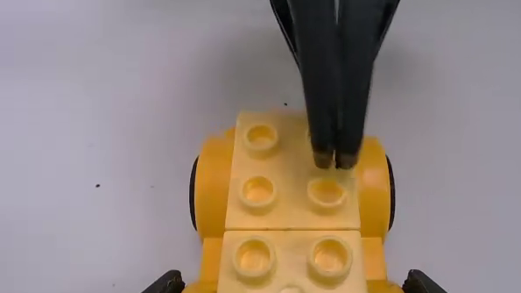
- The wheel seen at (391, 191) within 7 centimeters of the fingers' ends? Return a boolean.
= true
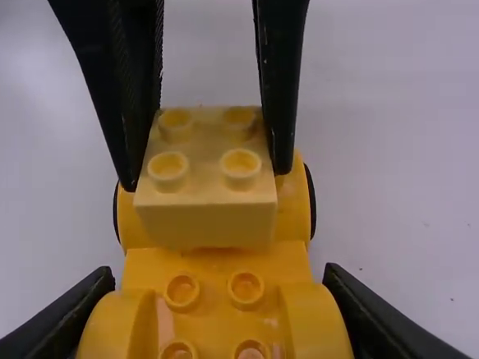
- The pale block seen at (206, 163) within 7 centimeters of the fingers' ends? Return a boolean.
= true
